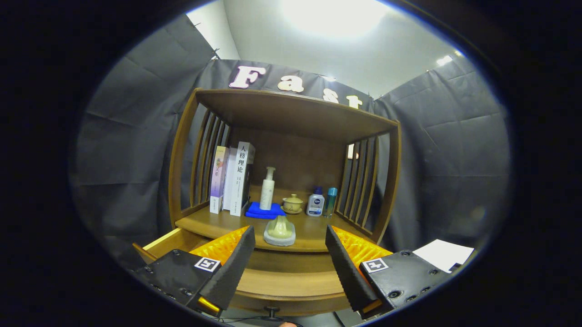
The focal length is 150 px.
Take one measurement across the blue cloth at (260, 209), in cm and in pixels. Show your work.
Real size ~ 12.1 cm
Edge pixels: (248, 209), (284, 211)
Apparent size = sqrt((284 - 248)**2 + (211 - 209)**2) = 36 px
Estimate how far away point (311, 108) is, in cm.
34.6
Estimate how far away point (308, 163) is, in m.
0.648
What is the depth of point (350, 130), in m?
0.461
